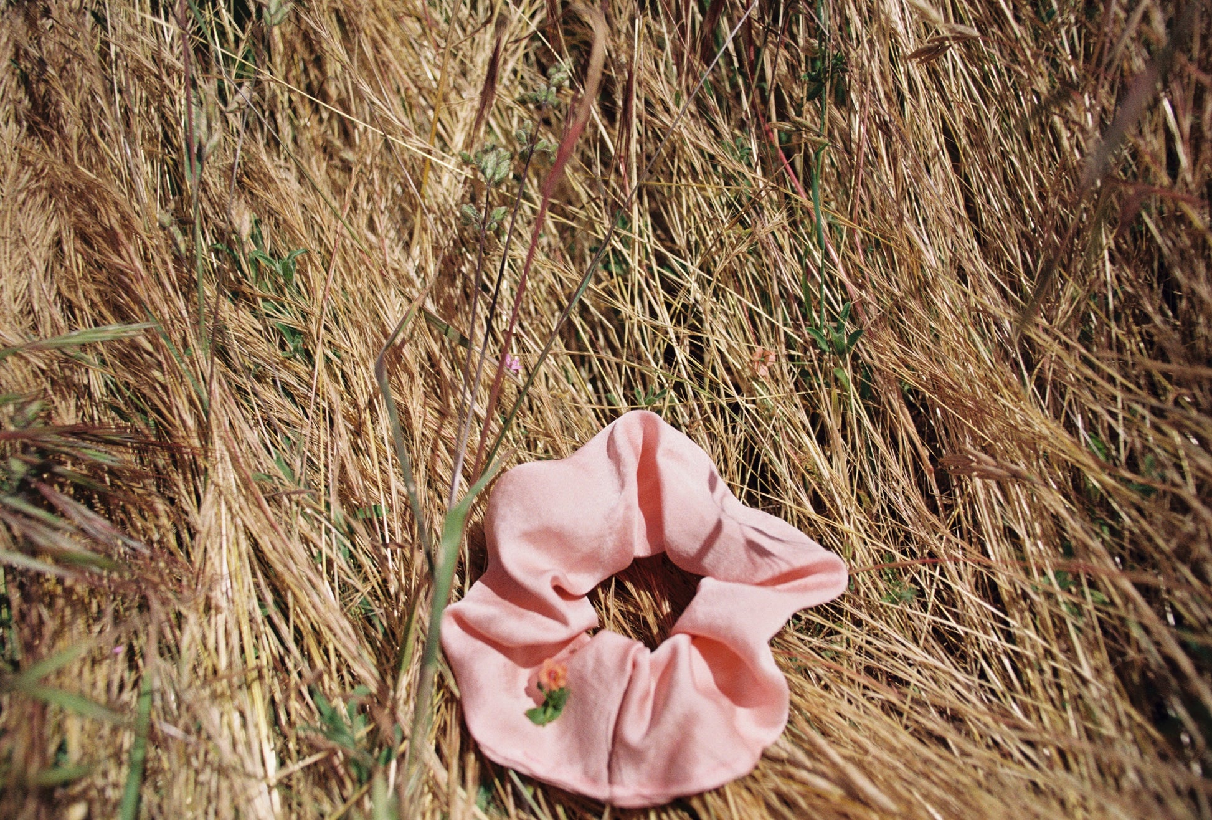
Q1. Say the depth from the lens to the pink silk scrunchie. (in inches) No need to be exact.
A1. 9

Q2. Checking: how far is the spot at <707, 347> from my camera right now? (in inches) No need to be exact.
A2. 12

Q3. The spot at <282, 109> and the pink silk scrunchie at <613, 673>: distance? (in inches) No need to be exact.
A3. 10

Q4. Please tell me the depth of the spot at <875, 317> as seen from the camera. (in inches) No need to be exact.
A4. 11

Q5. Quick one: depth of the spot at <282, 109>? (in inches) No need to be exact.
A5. 13

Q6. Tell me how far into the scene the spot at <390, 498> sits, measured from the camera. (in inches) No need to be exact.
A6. 11

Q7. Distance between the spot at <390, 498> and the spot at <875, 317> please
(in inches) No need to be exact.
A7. 7

